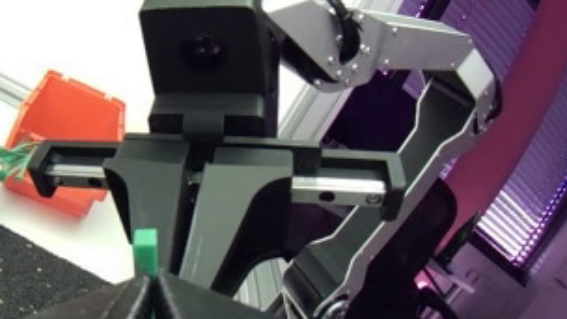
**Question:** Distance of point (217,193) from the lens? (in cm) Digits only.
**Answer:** 14.1

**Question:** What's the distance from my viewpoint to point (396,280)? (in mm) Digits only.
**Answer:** 1567

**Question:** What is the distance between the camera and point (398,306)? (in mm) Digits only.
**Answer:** 1648

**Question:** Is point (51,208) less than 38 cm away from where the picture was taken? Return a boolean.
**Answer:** False

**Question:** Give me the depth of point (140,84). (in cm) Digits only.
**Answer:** 75.4

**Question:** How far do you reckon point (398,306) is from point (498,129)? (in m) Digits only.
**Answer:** 1.225

